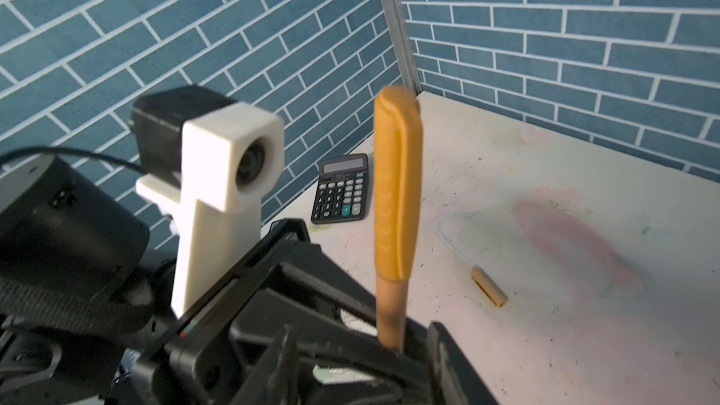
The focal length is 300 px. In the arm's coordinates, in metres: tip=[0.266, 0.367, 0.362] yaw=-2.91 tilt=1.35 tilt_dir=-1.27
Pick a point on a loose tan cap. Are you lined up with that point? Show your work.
Loose tan cap: at (489, 286)
Where the gripper would land if it went straight down: (372, 363)
Error right in the image ≈ 0.083 m
Error up in the image ≈ 0.180 m
Image right, in the arm's axes = (cos(yaw), sin(yaw)) = (cos(-2.91), sin(-2.91)) = (-0.973, -0.230)
Image up, in the arm's axes = (-sin(yaw), cos(yaw)) = (0.230, -0.973)
Move = error right · image right + error up · image up = 0.083 · (-0.973, -0.230) + 0.180 · (0.230, -0.973) = (-0.039, -0.194) m
New position = tip + move = (0.266, 0.367) + (-0.039, -0.194) = (0.227, 0.173) m
Length of the move = √((-0.039)² + (-0.194)²) = 0.198 m
Lined up (within 0.02 m)? 0.198 ≥ 0.02, so no
